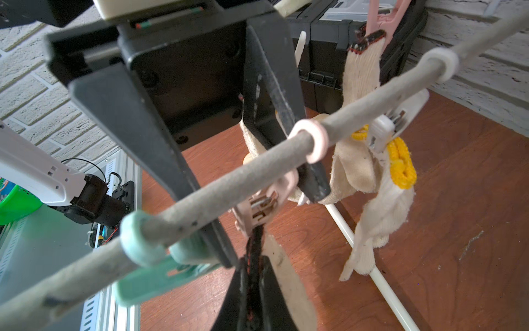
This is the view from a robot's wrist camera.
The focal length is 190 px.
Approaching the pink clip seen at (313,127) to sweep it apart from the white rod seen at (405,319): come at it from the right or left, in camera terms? right
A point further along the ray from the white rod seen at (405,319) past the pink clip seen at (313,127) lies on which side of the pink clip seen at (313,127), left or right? left
